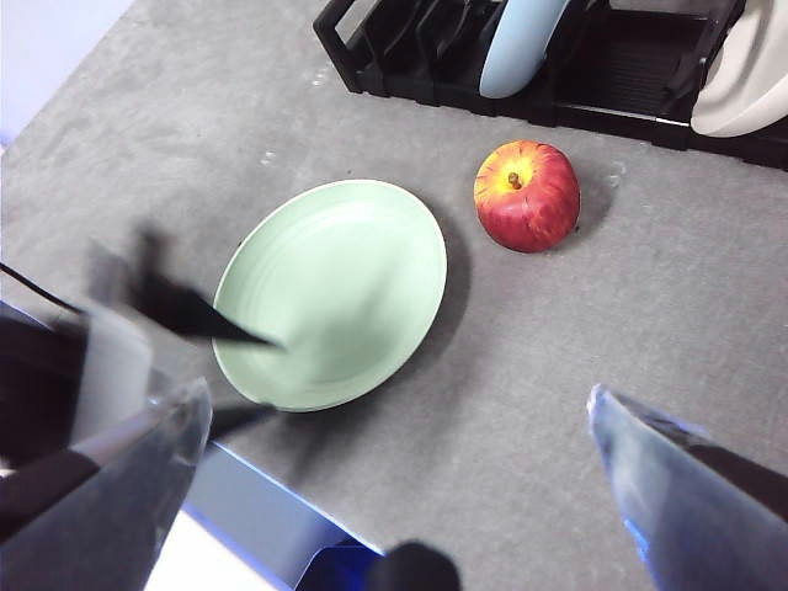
1. Relative to the gripper, which way, right or left in the camera view, is the apple's sideways misalignment?
A: left
B: right
B
2. If this photo were rotated 90 degrees counterclockwise, would the apple end up nearer the top or bottom?
A: bottom
B: top
B
